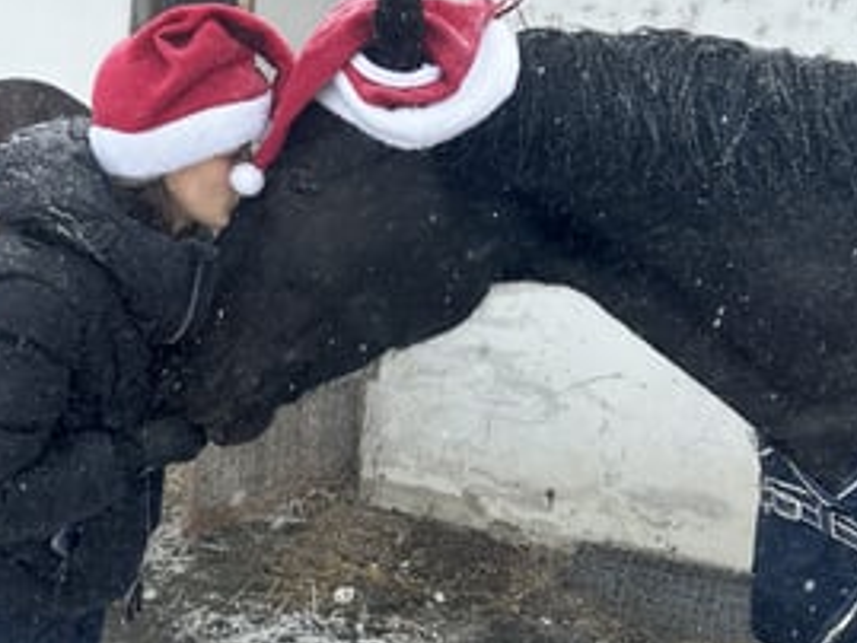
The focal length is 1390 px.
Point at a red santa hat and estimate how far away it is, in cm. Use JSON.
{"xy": [412, 90], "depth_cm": 220.0}
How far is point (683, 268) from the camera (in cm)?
225.0
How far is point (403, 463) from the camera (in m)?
4.691
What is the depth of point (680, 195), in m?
2.217
